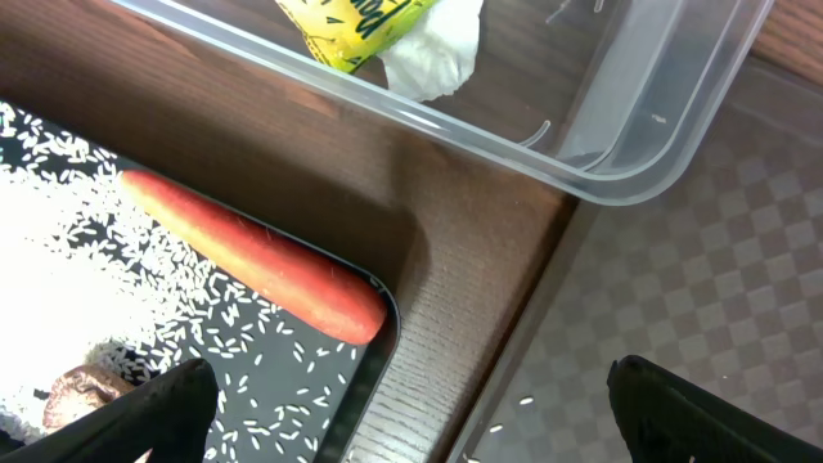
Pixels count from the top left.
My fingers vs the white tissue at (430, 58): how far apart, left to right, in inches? 0.3 inches right.
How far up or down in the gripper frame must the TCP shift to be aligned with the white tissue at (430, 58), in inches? 2.4 inches up.
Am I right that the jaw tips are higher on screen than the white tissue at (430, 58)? No.
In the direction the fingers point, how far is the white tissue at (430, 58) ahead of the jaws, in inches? 4.8 inches.
